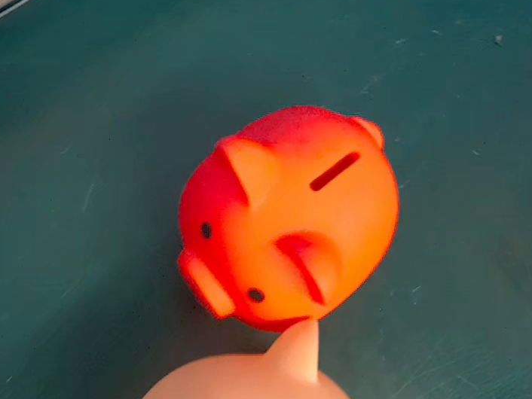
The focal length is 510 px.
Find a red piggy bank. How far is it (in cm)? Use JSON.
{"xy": [291, 196], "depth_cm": 22.1}
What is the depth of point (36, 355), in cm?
27.5
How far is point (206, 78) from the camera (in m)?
0.35
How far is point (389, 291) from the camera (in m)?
0.31
